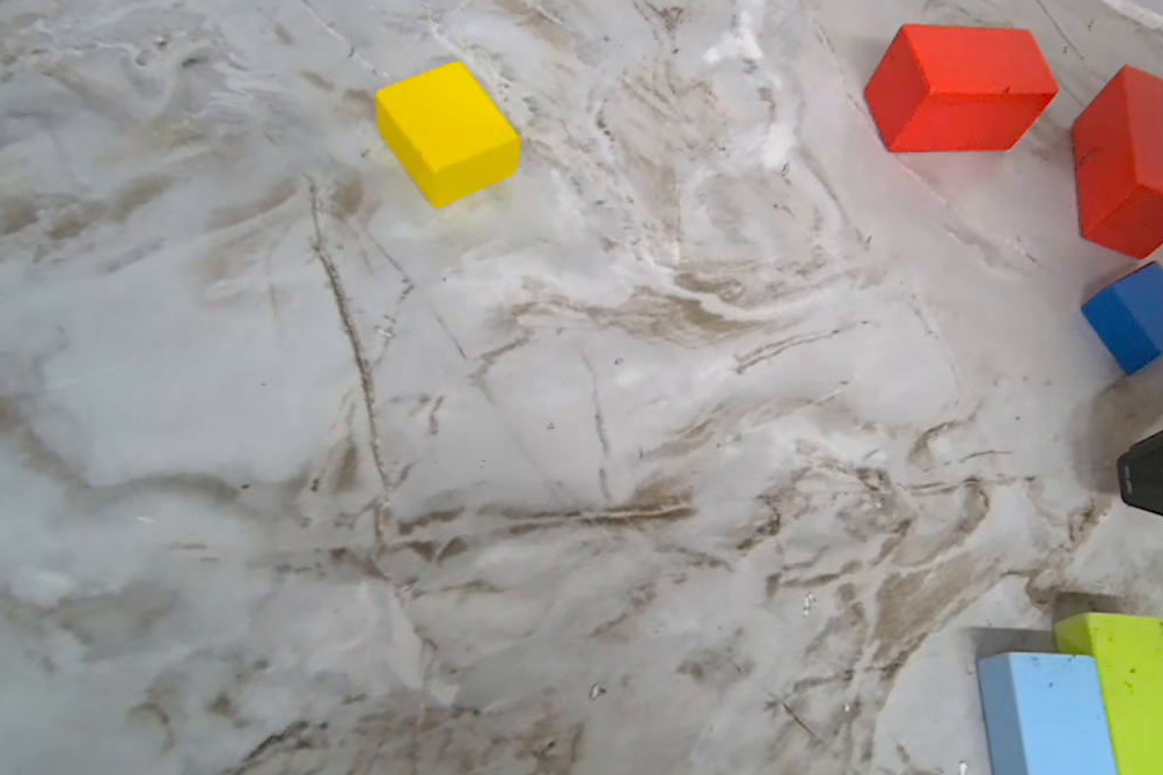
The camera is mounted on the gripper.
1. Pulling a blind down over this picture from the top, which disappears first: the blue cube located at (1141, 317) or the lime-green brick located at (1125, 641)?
the blue cube
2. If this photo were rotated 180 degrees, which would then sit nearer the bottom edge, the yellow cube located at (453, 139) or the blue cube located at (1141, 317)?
the yellow cube
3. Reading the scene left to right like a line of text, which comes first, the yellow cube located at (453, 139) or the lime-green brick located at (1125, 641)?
the yellow cube
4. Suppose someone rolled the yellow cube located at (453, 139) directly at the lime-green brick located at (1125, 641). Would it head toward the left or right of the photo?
right
